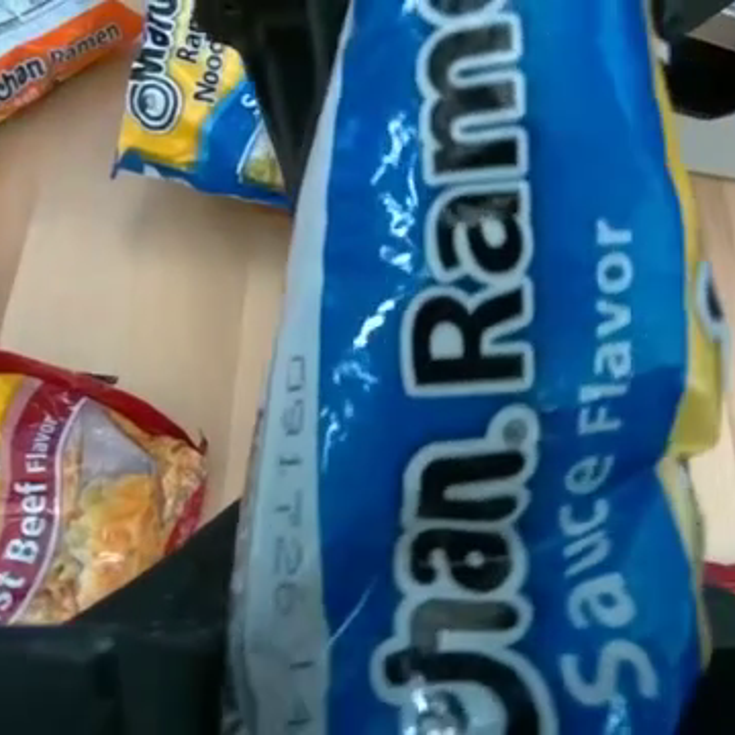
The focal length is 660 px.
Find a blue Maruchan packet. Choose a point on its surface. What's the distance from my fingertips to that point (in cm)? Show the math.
Where the fingertips would meet: pixel (388, 490), depth ≈ 11.0 cm
Blue Maruchan packet: pixel (468, 580), depth ≈ 5.7 cm
Forward = object depth - fingertip depth = 5.7 - 11.0 = -5.3 cm
Right of the fingertips ≈ 0.2 cm
Down from the fingertips ≈ -0.1 cm
Total distance = sqrt(forward^2 + right^2 + down^2) = sqrt((-5.3)^2 + 0.2^2 + (-0.1)^2) = 5.3 cm
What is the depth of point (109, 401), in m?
0.234
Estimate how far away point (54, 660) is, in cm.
3.5
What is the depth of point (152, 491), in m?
0.225
